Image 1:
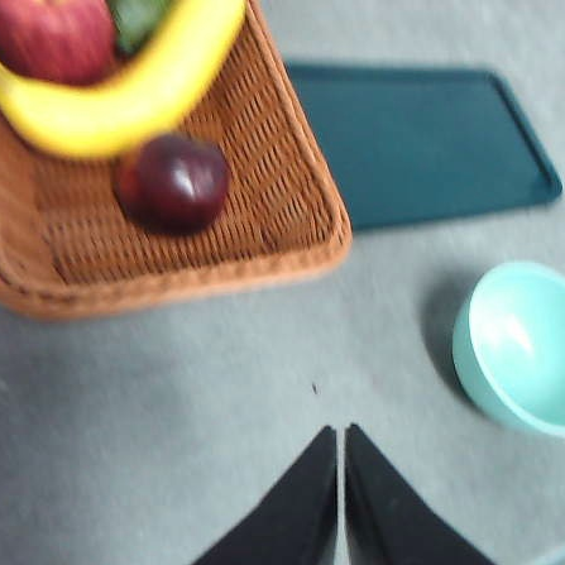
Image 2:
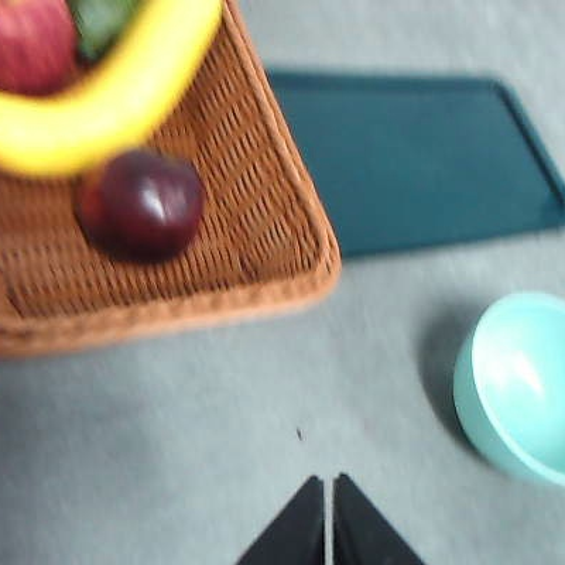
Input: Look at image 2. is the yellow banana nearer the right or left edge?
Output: left
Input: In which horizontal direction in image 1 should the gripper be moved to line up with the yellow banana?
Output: left
